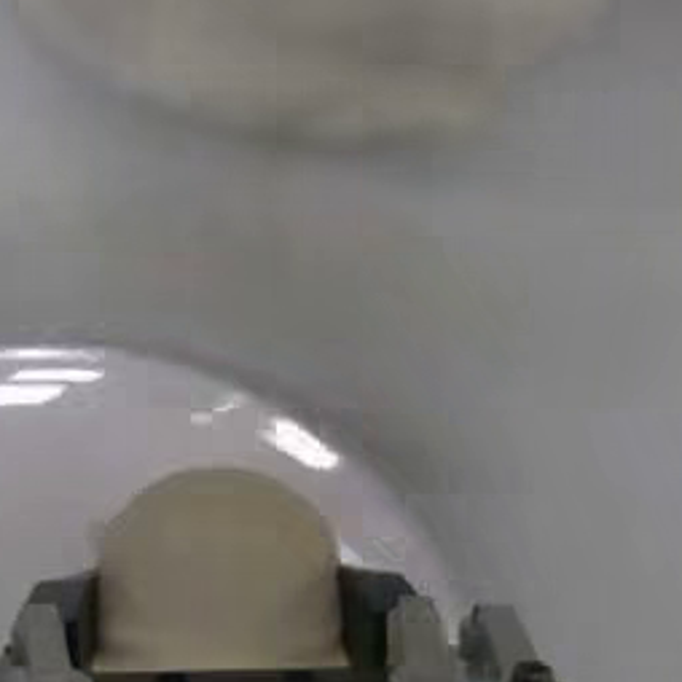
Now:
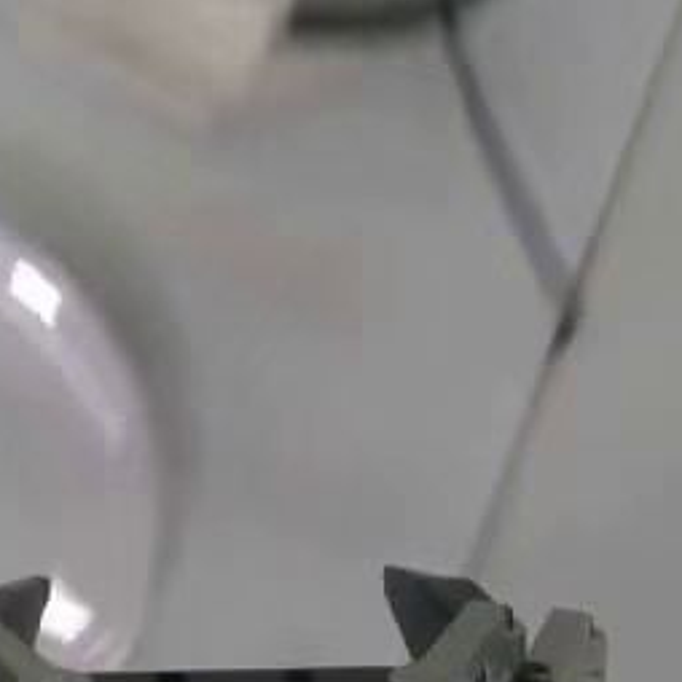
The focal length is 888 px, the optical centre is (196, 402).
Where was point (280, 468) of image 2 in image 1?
[644, 575]
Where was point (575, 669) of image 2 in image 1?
moved
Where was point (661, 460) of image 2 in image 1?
out of view
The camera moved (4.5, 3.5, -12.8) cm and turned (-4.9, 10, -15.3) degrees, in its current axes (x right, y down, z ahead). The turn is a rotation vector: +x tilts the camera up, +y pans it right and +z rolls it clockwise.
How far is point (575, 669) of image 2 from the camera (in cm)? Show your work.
Match in image 1: it moved, so can't triangulate
Depth by eye ≈ 15.9 cm
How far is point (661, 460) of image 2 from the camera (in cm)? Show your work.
Match in image 1: out of view, so can't triangulate
Depth by eye ≈ 56.9 cm
